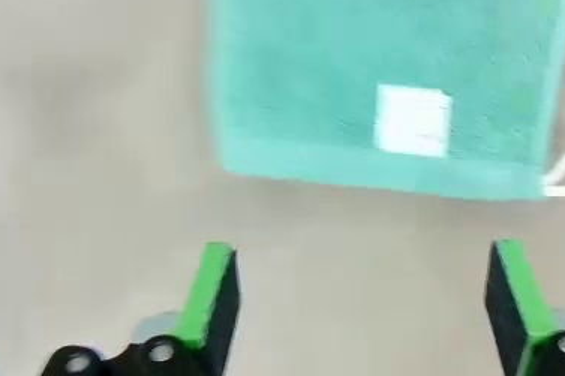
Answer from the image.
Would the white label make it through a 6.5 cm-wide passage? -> Yes
